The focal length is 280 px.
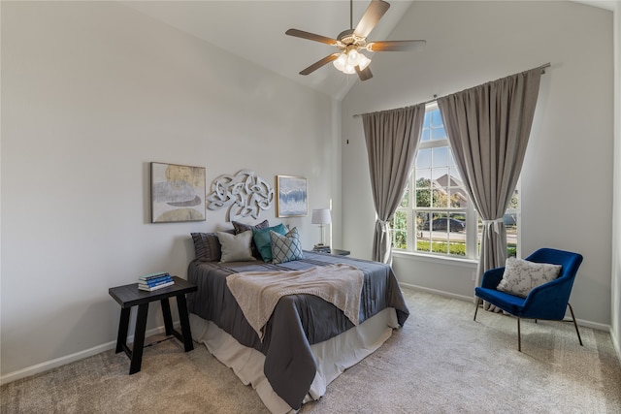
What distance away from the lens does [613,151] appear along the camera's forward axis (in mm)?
2754

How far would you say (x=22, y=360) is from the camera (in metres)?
2.17

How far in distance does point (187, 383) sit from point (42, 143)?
7.25 feet

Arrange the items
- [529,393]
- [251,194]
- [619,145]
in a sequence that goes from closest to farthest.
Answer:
[529,393] < [619,145] < [251,194]

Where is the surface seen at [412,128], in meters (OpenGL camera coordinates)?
(1.49, 1.14, -4.08)

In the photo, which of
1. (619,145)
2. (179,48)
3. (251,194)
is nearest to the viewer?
(619,145)

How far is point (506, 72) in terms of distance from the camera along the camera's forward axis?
3.38 meters

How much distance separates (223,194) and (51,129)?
1627 mm

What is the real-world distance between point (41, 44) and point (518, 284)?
15.7ft

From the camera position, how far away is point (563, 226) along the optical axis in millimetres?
3049

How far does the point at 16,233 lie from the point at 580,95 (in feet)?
17.4

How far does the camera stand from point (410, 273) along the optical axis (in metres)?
4.31

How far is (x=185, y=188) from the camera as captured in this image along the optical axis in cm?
309

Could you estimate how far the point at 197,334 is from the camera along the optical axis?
2779 mm

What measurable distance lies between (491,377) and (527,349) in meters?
0.70

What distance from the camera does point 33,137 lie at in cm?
222

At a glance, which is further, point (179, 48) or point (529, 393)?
point (179, 48)

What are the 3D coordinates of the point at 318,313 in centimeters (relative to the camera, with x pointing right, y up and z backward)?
(6, -80, -211)

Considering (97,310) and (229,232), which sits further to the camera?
(229,232)

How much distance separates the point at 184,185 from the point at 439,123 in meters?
3.51

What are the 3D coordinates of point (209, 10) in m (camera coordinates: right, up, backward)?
(-1.09, 2.12, -3.02)

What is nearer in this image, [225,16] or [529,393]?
[529,393]

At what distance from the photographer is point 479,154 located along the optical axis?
3.45 m
